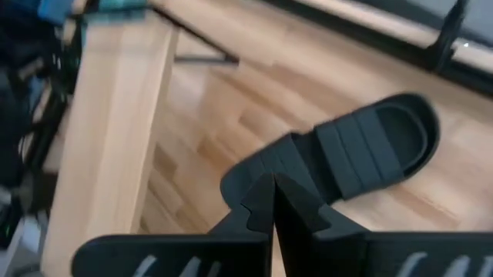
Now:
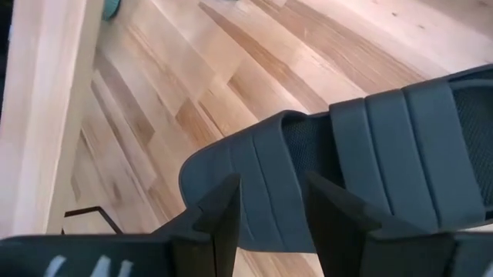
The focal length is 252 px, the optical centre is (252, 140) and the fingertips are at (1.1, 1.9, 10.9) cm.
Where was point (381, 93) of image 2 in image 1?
[342, 116]
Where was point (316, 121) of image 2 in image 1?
[307, 137]
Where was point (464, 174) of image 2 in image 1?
[390, 155]
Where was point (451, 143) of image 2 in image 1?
[381, 139]
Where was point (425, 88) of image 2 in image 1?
[363, 111]
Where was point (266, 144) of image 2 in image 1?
[286, 152]
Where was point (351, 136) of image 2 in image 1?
[331, 143]
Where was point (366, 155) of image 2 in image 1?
[340, 152]
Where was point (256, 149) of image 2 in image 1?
[280, 156]
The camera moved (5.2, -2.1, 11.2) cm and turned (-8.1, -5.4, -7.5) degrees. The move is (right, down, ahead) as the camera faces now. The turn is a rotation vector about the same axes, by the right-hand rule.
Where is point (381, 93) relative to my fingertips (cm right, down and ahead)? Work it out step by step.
Match in image 1: (342, 116)
Lens distortion: small
Without the rotation = (342, 116) rotated by (8.1, 5.4, 7.5) degrees = (377, 92)
Disparity in x = 377 - 381 = -4 px, too small to triangulate
Depth ≈ 15.6 cm
Right of the camera = (x - centre x) * depth / focal length = (381 - 252) * 15.6 / 252 = 8.0 cm
Down from the camera = (y - centre y) * depth / focal length = (93 - 140) * 15.6 / 252 = -2.9 cm
From the fingertips = (right, down, depth) - fingertips = (8.0, -2.9, 15.6) - (1.1, 1.9, 10.9) = (6.9, -4.8, 4.7) cm
If I closed now, would that point be between the fingertips? no
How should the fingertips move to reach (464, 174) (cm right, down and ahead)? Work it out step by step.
Match in image 1: (390, 155)
Lens distortion: small
Without the rotation = (390, 155) rotated by (8.1, 5.4, 7.5) degrees = (421, 140)
Disparity in x = 421 - 464 = -43 px
Pixels from centre = 421 - 252 = 169 px
Depth = (focal length * move right - pixels from centre * move ahead) / disparity = (252 * 5.2 - 169 * 11.2) / (-43) = (1310.4 - 1892.8) / (-43) = -582.4 / (-43) = 13.5 cm
Right of the camera ≈ 11.6 cm
Down from the camera ≈ 1.9 cm
From the fingertips = (right, down, depth) - fingertips = (11.6, 1.9, 13.5) - (1.1, 1.9, 10.9) = (10.5, 0.0, 2.6) cm
If I closed now, would that point be between the fingertips? no
